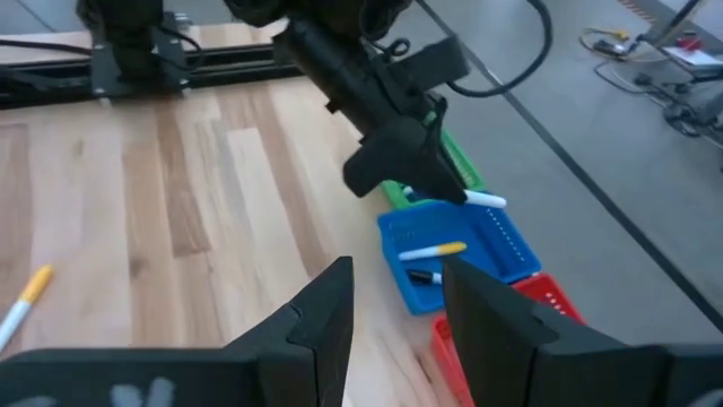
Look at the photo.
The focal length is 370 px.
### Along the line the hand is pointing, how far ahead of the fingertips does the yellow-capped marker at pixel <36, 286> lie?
About 20.5 cm.

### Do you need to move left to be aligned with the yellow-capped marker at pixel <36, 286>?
Yes.

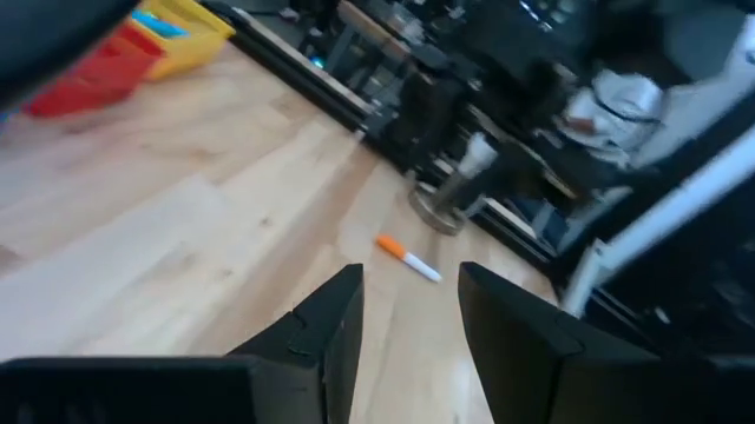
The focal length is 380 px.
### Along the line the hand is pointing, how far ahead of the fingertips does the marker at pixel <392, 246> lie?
About 29.7 cm.

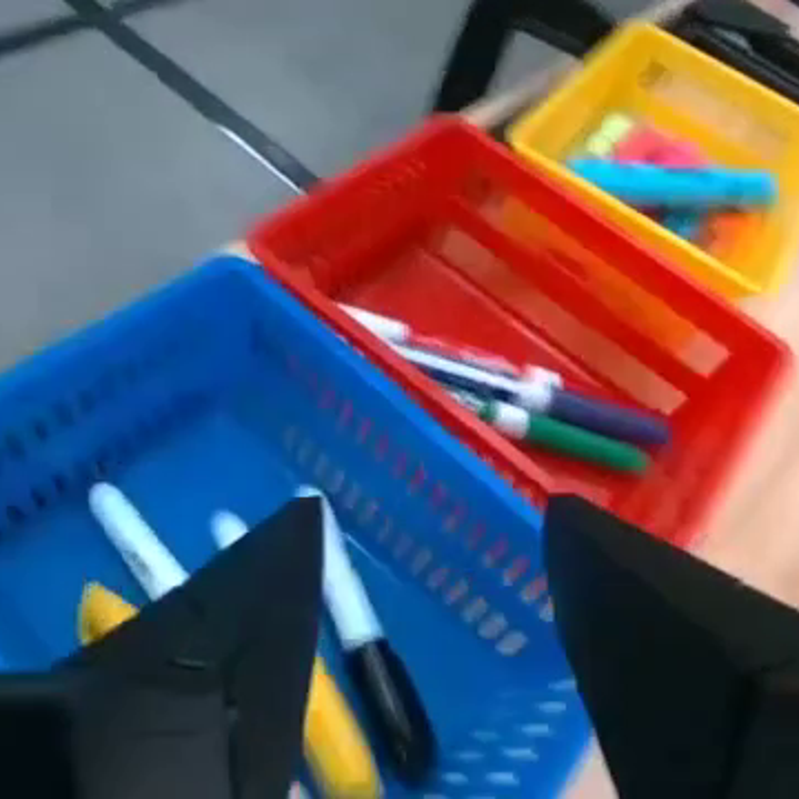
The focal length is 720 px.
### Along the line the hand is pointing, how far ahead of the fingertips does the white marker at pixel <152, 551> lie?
About 7.6 cm.

